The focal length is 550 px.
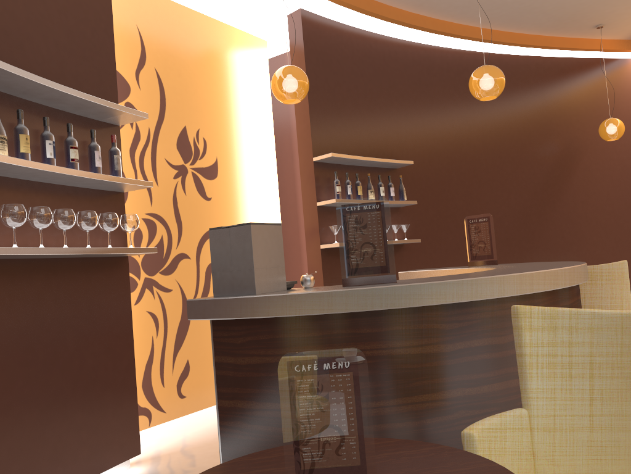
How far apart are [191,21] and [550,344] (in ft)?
15.4

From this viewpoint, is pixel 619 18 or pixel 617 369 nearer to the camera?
pixel 617 369

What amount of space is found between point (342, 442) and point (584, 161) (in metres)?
7.41

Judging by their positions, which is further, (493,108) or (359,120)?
(493,108)

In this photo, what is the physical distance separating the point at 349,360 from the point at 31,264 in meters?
2.29

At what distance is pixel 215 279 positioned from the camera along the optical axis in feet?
8.83

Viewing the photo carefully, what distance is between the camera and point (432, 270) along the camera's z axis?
4447 mm

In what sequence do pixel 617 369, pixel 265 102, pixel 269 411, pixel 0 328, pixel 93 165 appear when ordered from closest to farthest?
pixel 617 369 → pixel 269 411 → pixel 0 328 → pixel 93 165 → pixel 265 102

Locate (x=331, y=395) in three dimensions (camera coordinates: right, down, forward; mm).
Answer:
(38, 365, 1263)

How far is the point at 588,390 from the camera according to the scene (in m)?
1.79

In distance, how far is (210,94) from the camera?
5419 millimetres

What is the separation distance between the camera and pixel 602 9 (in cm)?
660

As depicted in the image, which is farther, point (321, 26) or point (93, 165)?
point (321, 26)

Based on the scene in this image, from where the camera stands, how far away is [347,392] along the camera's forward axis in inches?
49.7

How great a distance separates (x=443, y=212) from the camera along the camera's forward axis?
6596mm

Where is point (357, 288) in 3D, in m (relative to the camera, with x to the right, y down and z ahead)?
(0.18, 0.22, 2.34)

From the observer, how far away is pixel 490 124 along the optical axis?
7.07m

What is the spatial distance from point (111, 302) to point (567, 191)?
625 cm

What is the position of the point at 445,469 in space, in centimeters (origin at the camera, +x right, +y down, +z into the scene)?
(32, 58, 136)

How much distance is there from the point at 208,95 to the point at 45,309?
9.98ft

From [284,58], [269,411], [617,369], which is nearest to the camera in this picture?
[617,369]

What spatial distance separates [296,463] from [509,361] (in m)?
1.56

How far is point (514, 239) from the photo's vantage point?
7067mm
